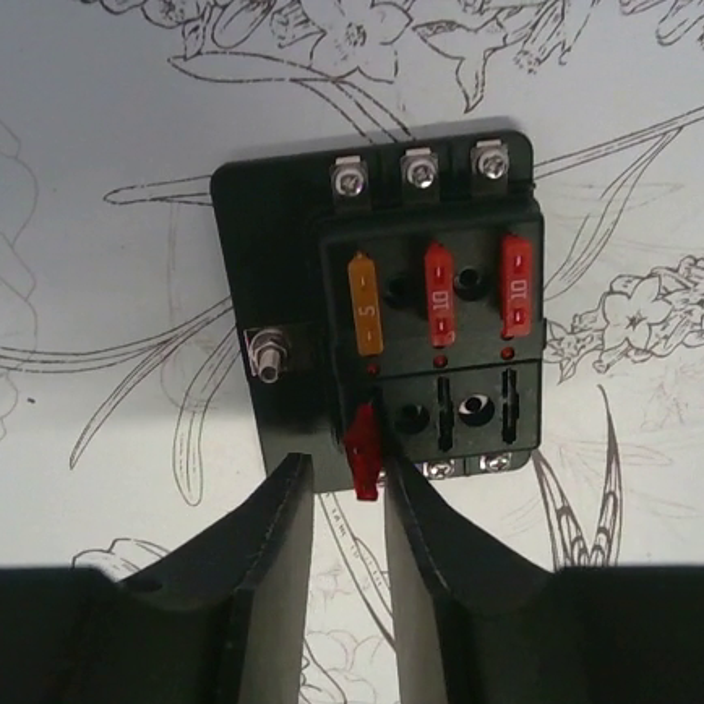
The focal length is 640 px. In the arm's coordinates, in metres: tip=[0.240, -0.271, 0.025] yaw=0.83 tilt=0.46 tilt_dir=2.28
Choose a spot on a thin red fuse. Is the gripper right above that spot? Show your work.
Thin red fuse: at (438, 258)
Going straight down, the gripper lands at: (326, 439)
Error right in the image ≈ 0.023 m
Error up in the image ≈ 0.051 m
Image right, in the arm's axes = (cos(yaw), sin(yaw)) = (cos(0.83), sin(0.83)) = (0.675, 0.738)
Image up, in the arm's axes = (-sin(yaw), cos(yaw)) = (-0.738, 0.675)
Move = error right × image right + error up × image up = 0.023 × (0.675, 0.738) + 0.051 × (-0.738, 0.675) = (-0.022, 0.051) m
Goal = tip + move = (0.240, -0.271) + (-0.022, 0.051) = (0.218, -0.220) m
Distance to move = √((-0.022)² + 0.051²) = 0.056 m
Lined up (within 0.02 m)? 0.056 ≥ 0.02, so no
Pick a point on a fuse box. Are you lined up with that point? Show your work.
Fuse box: at (383, 263)
Going straight down, the gripper lands at: (326, 439)
Error right in the image ≈ 0.013 m
Error up in the image ≈ 0.048 m
Image right, in the arm's axes = (cos(yaw), sin(yaw)) = (cos(0.83), sin(0.83)) = (0.675, 0.738)
Image up, in the arm's axes = (-sin(yaw), cos(yaw)) = (-0.738, 0.675)
Move = error right × image right + error up × image up = 0.013 × (0.675, 0.738) + 0.048 × (-0.738, 0.675) = (-0.027, 0.042) m
Goal = tip + move = (0.240, -0.271) + (-0.027, 0.042) = (0.213, -0.229) m
Distance to move = √((-0.027)² + 0.042²) = 0.050 m
Lined up (within 0.02 m)? 0.050 ≥ 0.02, so no
